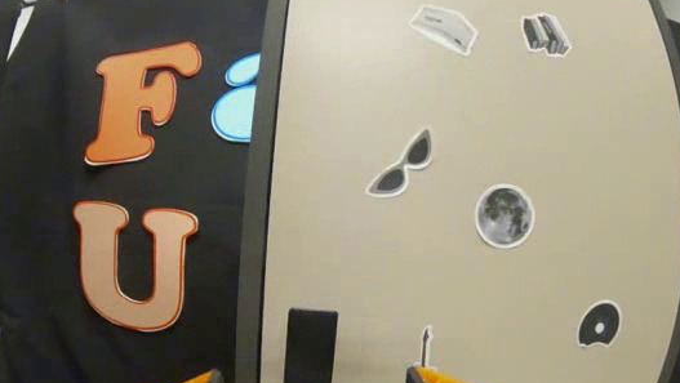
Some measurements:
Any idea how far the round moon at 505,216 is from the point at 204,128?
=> 26.3 inches
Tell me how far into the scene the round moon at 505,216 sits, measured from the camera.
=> 10.5 inches
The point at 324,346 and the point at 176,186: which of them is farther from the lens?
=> the point at 176,186
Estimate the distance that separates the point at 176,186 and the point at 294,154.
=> 22.6 inches
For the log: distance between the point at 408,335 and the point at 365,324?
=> 1.2 inches
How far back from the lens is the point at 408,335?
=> 10.1 inches
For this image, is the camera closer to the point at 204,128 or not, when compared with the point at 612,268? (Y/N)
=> N
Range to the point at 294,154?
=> 10.6 inches
